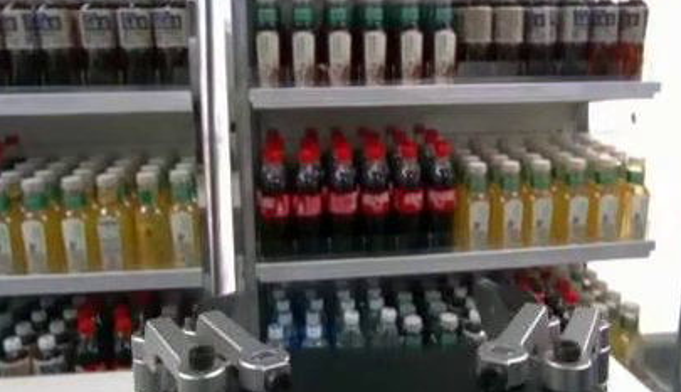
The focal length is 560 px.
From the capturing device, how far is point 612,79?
1177mm

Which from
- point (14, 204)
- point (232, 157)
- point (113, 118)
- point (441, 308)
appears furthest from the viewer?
point (113, 118)

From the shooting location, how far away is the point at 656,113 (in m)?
1.664

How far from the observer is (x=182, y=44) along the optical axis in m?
1.117

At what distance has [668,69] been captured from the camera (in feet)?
5.505

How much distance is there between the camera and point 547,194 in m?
1.189

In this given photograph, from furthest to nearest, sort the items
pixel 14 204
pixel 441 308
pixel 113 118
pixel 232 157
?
pixel 113 118, pixel 441 308, pixel 14 204, pixel 232 157

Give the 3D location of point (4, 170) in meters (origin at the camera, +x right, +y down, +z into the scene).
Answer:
(-0.737, -0.056, 1.230)

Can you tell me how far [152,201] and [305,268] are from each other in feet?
1.117

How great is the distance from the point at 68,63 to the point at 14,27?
0.373ft

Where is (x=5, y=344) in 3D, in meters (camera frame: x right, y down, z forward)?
(-0.688, 0.304, 1.165)

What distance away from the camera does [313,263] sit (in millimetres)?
1155

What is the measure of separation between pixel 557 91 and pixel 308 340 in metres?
0.745

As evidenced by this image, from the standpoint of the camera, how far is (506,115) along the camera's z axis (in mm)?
1513

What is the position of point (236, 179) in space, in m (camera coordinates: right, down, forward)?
(-0.191, -0.031, 1.029)

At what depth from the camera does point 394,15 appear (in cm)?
114.8

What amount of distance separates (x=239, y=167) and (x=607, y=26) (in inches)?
32.90

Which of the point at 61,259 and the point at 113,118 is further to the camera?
the point at 113,118

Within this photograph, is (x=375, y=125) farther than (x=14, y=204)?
Yes

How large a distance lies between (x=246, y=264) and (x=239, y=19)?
18.65 inches

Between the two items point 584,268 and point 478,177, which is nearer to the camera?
point 478,177

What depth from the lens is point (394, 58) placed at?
1.172 metres

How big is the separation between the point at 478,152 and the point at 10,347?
43.01 inches
